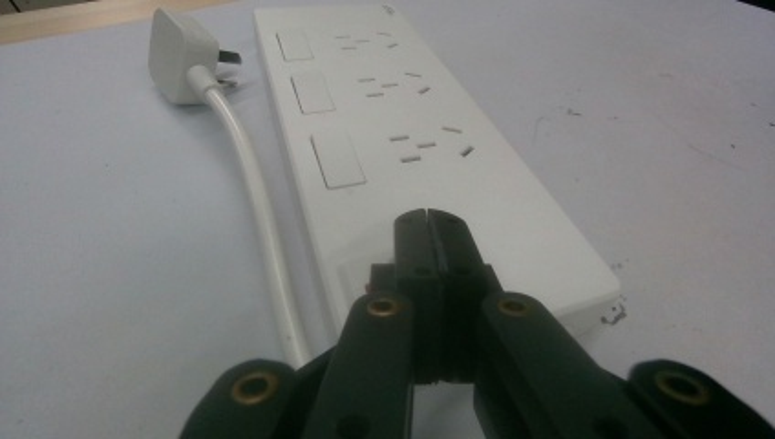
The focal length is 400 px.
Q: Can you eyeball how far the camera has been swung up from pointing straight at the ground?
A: 41°
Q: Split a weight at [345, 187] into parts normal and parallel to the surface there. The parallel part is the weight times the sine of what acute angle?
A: 2°
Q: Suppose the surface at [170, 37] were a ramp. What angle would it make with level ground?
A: 63°
